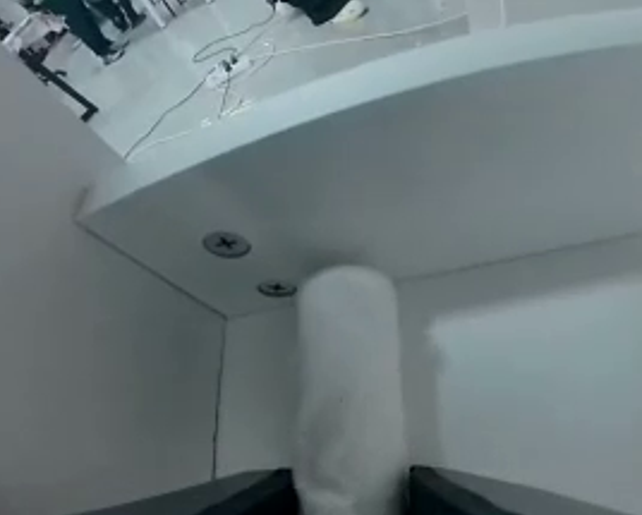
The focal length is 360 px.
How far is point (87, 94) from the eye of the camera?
7.434ft

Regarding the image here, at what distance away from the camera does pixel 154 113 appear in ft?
5.24

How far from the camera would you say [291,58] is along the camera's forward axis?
4.455ft

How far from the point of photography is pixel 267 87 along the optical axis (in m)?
1.31

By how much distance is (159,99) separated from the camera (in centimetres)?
166.0

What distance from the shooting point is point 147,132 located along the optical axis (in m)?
1.52
